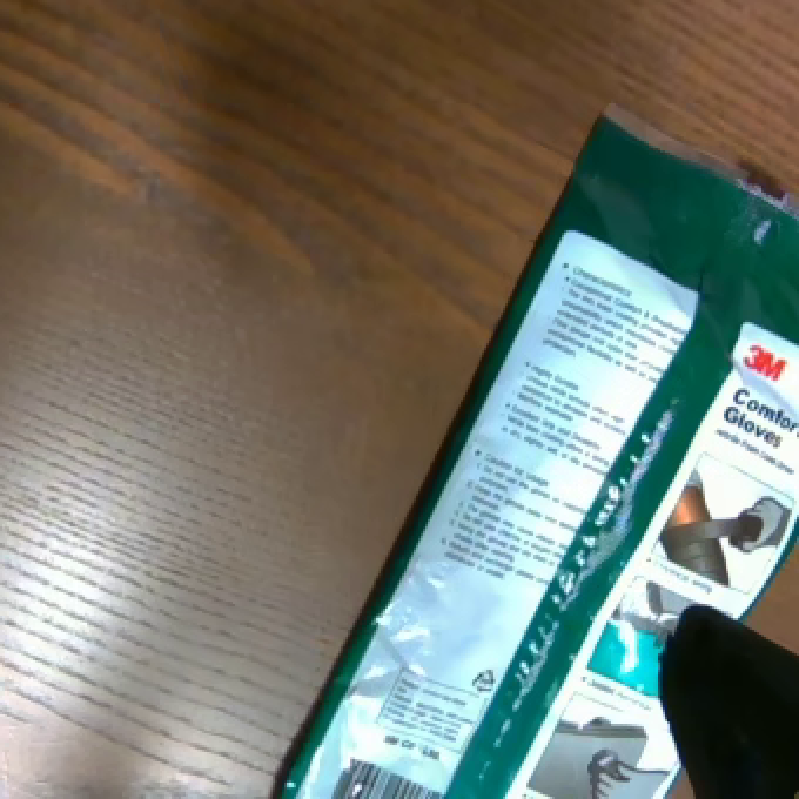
Q: need to line the fingers up with the packet seen at 703,337, which way, left or right?
A: My answer: right.
Q: Is the packet seen at 703,337 still farther away than 40 cm along the line the tool tip is pointing? (yes/no)
A: no
